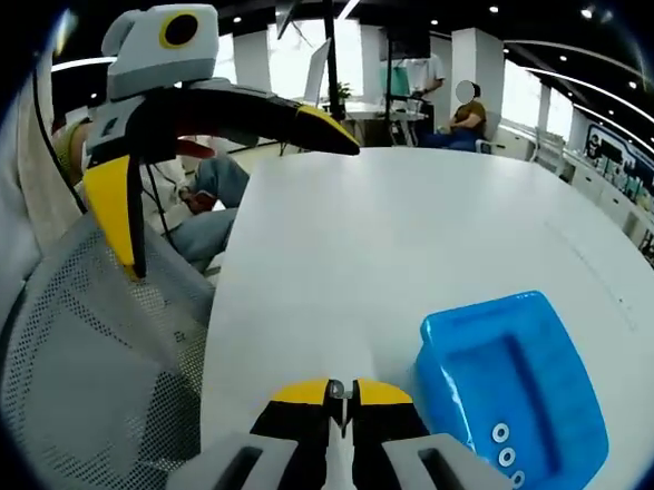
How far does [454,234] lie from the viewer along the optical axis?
0.936 ft

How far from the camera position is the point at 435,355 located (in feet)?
0.374

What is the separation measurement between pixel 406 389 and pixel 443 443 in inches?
4.48

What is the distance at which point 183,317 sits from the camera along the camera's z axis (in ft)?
0.637

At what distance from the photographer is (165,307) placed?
7.12 inches

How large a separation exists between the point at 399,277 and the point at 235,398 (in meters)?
0.190

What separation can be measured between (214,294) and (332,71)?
79.1 centimetres

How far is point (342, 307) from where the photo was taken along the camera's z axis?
20.7 centimetres

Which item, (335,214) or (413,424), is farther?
(335,214)

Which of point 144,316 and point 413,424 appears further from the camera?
point 144,316

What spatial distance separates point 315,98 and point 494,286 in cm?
66.2

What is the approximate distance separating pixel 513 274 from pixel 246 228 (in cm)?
36.3

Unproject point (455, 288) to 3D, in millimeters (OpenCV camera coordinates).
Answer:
(131, 43, 211)

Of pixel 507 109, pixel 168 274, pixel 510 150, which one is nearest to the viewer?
pixel 168 274

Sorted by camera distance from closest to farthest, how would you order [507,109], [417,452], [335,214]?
[417,452], [335,214], [507,109]

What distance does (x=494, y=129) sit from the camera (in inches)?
63.21

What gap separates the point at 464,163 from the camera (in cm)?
55.3

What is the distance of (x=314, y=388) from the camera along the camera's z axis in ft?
0.272

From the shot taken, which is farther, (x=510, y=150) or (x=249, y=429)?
(x=510, y=150)

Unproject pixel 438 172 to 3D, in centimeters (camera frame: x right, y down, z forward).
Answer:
(25.3, -17.4, 48.0)

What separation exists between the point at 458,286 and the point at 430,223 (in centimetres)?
12.1

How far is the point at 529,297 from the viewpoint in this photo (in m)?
0.131

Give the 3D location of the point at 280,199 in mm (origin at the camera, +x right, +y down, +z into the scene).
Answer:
(-81, -78, 393)
